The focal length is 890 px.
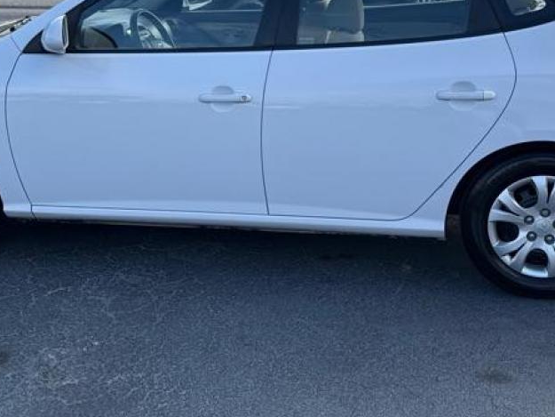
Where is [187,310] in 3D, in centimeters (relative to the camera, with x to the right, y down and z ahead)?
(-40, 45, 405)

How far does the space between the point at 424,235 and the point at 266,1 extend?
1.29 meters

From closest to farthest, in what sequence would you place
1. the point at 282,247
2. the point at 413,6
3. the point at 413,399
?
1. the point at 413,399
2. the point at 413,6
3. the point at 282,247

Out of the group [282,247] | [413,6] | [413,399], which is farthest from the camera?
[282,247]

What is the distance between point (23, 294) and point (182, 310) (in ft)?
2.57

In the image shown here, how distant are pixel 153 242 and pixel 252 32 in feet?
4.54

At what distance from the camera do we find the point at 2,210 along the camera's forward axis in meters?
4.52

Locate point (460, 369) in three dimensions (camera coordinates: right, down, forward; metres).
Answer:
(0.72, 0.63, 3.54)

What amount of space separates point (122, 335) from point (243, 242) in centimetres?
112

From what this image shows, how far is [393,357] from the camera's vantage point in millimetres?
3638

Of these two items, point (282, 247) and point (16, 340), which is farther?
point (282, 247)

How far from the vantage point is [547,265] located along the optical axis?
13.2 feet

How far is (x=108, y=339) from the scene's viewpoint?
12.5 feet

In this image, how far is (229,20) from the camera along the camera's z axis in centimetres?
409

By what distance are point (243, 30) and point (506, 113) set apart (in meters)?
1.24

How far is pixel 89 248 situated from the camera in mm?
4773

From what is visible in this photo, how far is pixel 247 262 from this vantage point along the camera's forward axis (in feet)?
14.9

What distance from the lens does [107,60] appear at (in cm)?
412

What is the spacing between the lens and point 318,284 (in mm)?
4294

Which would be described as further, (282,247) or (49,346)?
(282,247)

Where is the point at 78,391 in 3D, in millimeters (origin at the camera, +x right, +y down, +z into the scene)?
(-746, 682, 3436)

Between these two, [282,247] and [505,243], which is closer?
[505,243]

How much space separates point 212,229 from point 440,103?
5.25ft
